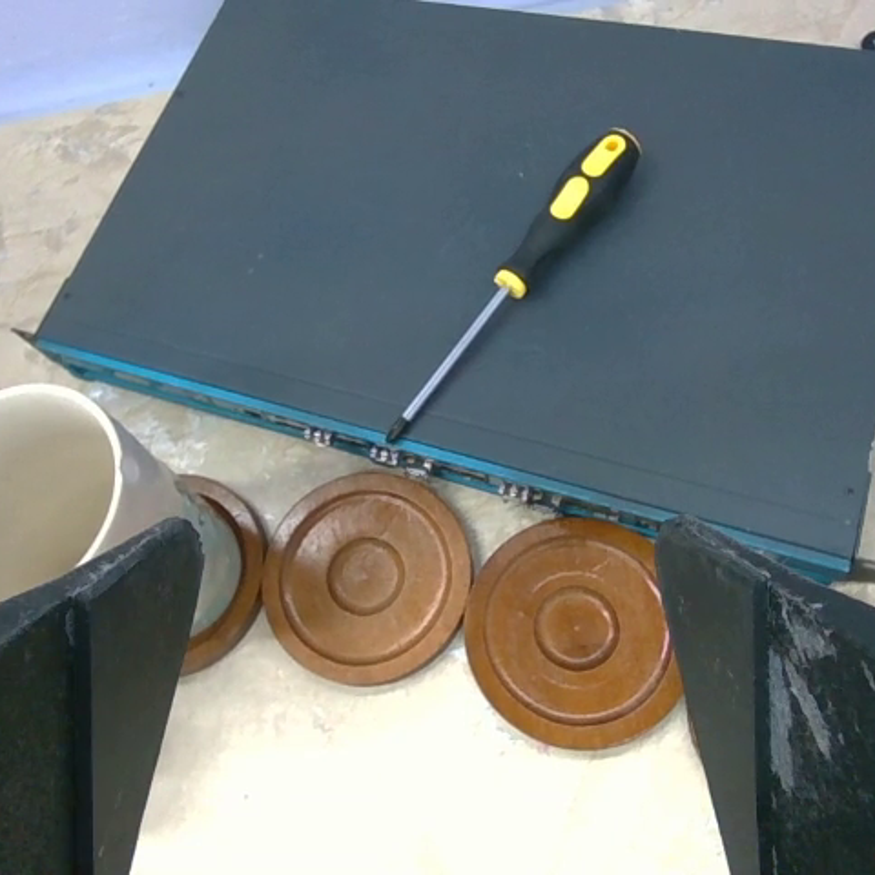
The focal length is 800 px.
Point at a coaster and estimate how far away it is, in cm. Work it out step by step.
Pixel: (370, 566)
Endpoints: (342, 682), (393, 475)
Apparent size = sqrt((393 - 342)**2 + (682 - 475)**2) = 213 px
Physical size ~ 10.7 cm
Distance = focal length * physical size / apparent size = 800 * 10.7 / 213 = 40.2 cm
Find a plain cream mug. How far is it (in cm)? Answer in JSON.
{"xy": [37, 483], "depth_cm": 34.0}
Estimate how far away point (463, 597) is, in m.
0.39
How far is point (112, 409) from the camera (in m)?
0.48
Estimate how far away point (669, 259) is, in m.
0.40
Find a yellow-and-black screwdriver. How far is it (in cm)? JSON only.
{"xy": [589, 186], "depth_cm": 39.5}
